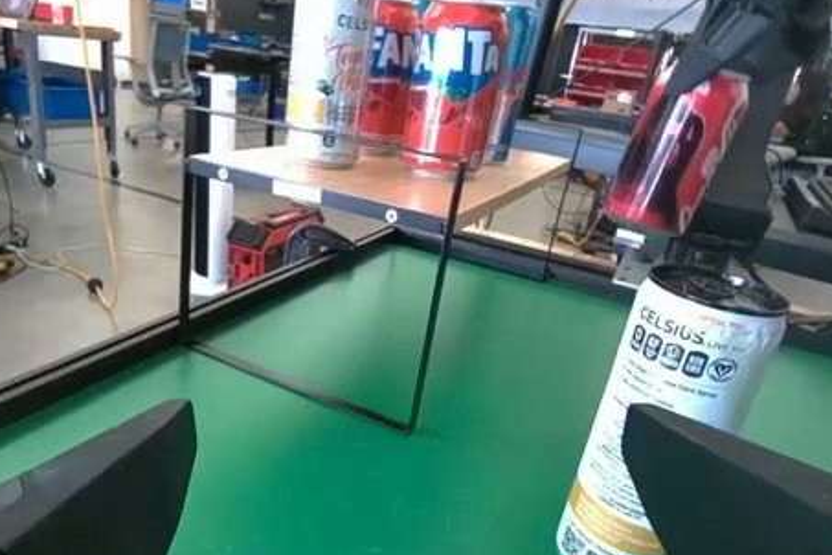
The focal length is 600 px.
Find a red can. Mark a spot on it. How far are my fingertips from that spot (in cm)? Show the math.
Where the fingertips would meet: pixel (413, 427), depth ≈ 11.0 cm
Red can: pixel (685, 131), depth ≈ 42.2 cm
Forward = object depth - fingertip depth = 42.2 - 11.0 = 31.2 cm
Right of the fingertips ≈ 22.5 cm
Down from the fingertips ≈ -15.7 cm
Total distance = √(forward² + right² + down²) = √(31.2² + 22.5² + (-15.7)²) = 41.5 cm
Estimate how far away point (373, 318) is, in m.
0.559
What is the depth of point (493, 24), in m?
0.418
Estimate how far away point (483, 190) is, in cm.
43.6
